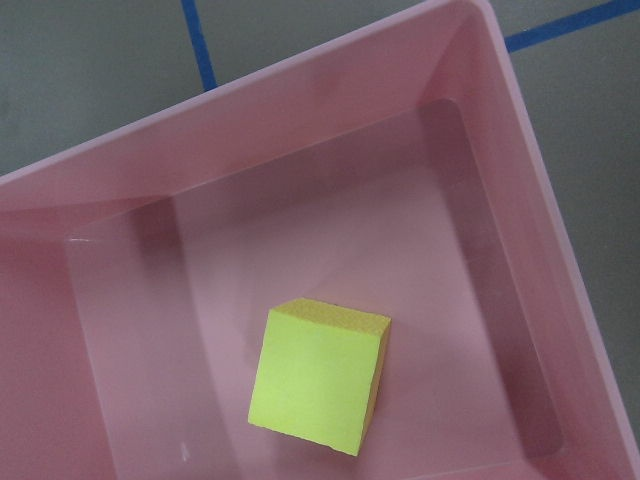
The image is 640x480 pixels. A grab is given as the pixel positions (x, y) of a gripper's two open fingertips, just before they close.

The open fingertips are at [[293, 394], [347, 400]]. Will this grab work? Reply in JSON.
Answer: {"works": false, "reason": "too_narrow"}

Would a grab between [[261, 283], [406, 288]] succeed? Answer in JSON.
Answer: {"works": false, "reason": "slips"}

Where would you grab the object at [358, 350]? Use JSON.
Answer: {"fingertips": [[259, 348], [397, 385]]}

